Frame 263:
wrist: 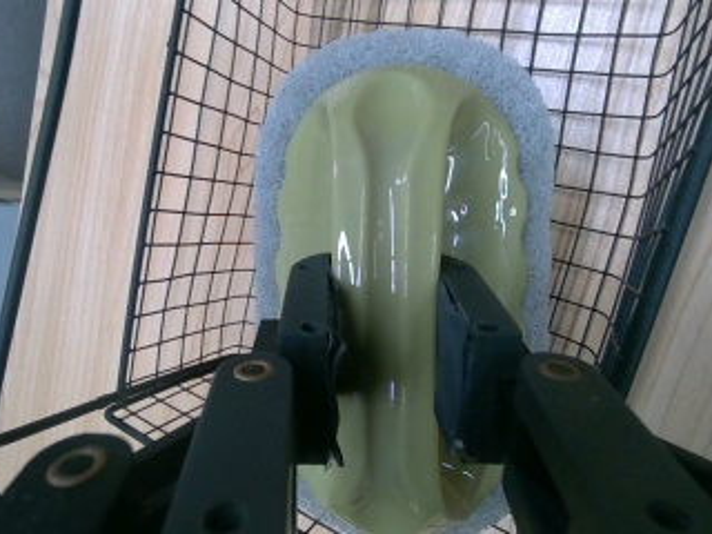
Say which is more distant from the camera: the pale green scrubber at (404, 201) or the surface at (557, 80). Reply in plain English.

Checking the pale green scrubber at (404, 201) against the surface at (557, 80), the farther from the camera turns out to be the surface at (557, 80).

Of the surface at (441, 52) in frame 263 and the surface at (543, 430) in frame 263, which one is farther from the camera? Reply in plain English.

Checking the surface at (543, 430) in frame 263 against the surface at (441, 52) in frame 263, the farther from the camera turns out to be the surface at (441, 52) in frame 263.

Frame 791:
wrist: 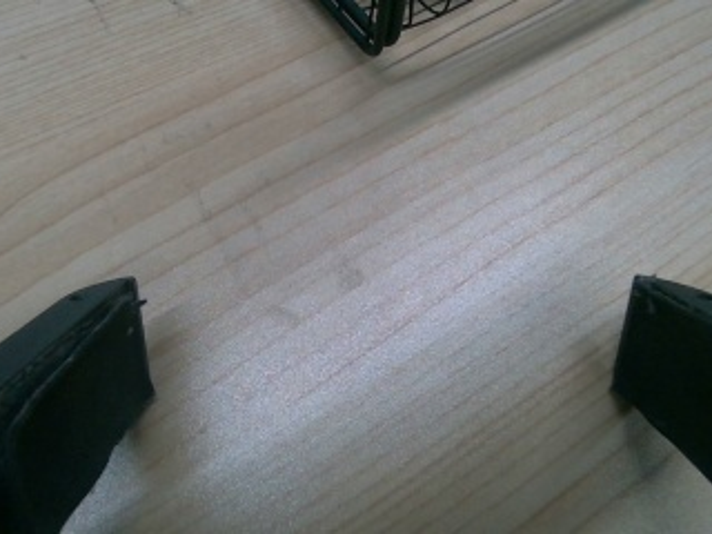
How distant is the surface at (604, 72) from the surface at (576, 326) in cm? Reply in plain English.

The distance from the surface at (576, 326) to the surface at (604, 72) is 7.3 cm.

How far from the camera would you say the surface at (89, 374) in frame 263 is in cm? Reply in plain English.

The camera sees the surface at (89, 374) in frame 263 at a depth of 30.7 cm.

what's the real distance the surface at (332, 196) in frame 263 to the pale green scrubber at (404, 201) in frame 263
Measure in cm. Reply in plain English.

In the real scene, the surface at (332, 196) in frame 263 and the pale green scrubber at (404, 201) in frame 263 are separated by 1.4 cm, point to point.

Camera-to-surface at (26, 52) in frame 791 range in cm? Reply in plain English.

In camera coordinates, the surface at (26, 52) in frame 791 has a depth of 12.7 cm.

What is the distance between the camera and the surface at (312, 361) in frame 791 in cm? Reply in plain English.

The surface at (312, 361) in frame 791 lies at roughly 9.8 cm from the camera.

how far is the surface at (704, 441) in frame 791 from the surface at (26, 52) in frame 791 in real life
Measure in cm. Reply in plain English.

The estimated distance from the surface at (704, 441) in frame 791 to the surface at (26, 52) in frame 791 is 17.4 cm.

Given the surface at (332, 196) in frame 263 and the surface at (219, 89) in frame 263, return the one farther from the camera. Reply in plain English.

When the surface at (332, 196) in frame 263 and the surface at (219, 89) in frame 263 are compared by camera distance, the farther is the surface at (219, 89) in frame 263.

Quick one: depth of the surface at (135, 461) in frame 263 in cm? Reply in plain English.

The surface at (135, 461) in frame 263 is at a depth of 5.9 cm.

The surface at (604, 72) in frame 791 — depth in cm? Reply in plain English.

The picture puts the surface at (604, 72) in frame 791 at a depth of 13.2 cm.

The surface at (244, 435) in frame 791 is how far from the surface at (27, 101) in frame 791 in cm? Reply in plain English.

The 3D distance between the surface at (27, 101) in frame 791 and the surface at (244, 435) in frame 791 comes to 10.3 cm.

